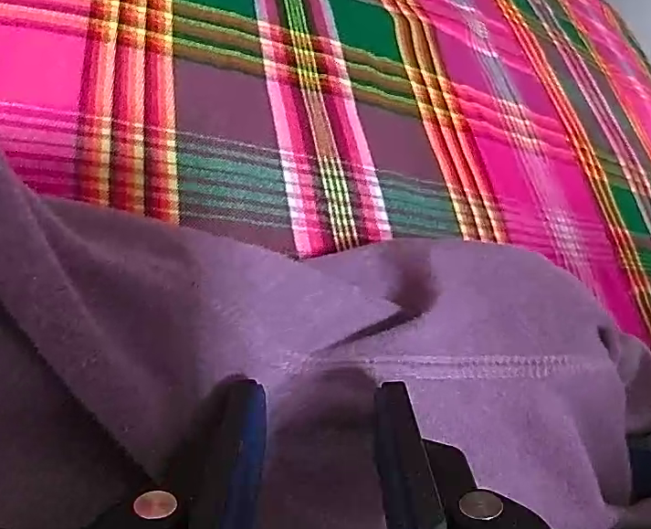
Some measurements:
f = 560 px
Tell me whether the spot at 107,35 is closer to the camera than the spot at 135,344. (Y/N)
N
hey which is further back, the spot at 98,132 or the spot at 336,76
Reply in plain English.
In this photo, of the spot at 98,132 and the spot at 336,76, the more distant one is the spot at 336,76.
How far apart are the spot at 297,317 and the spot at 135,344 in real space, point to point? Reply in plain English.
Measured point to point, the spot at 297,317 and the spot at 135,344 are 4.0 cm apart.
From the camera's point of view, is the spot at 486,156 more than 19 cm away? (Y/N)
Y
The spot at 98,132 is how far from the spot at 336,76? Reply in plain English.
The vector from the spot at 336,76 to the spot at 98,132 has a length of 10.6 cm.
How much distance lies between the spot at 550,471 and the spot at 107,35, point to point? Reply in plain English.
A string stretched from the spot at 550,471 to the spot at 107,35 would measure 19.4 cm.
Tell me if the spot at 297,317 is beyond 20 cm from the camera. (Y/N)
N
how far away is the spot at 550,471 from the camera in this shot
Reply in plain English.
The spot at 550,471 has a depth from the camera of 14.0 cm.
